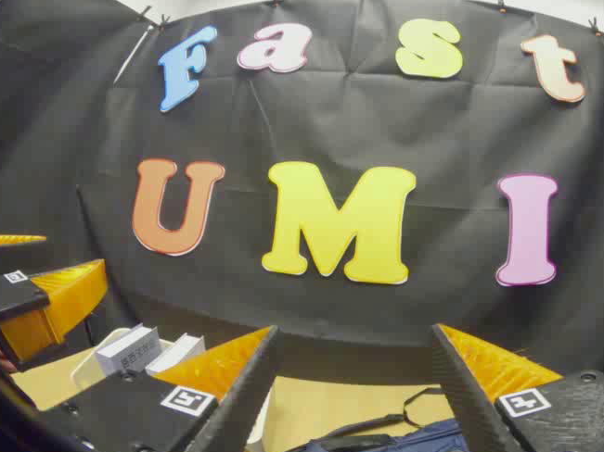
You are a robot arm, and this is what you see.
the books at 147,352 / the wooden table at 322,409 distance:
17 inches.
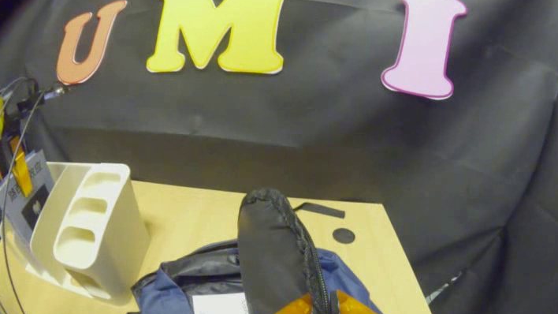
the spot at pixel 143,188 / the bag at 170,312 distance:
20 inches.
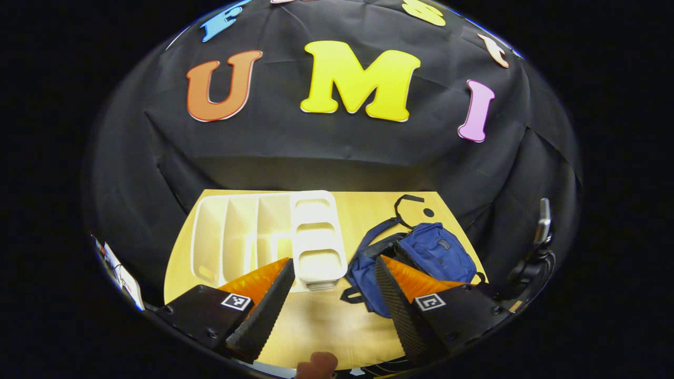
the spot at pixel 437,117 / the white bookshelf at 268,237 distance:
27 inches.
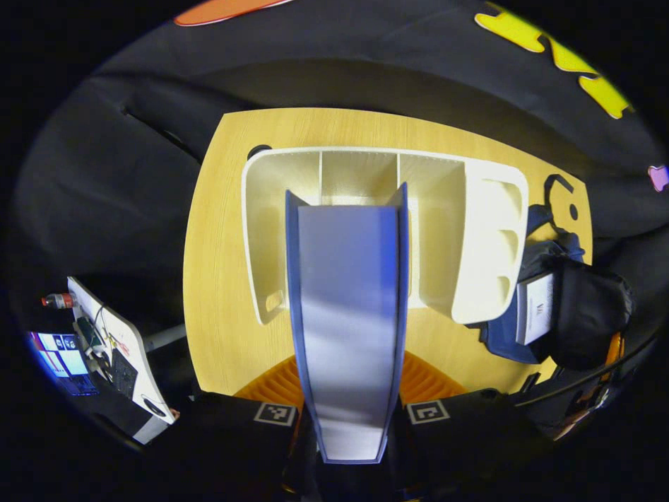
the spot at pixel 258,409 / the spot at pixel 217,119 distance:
25 inches.
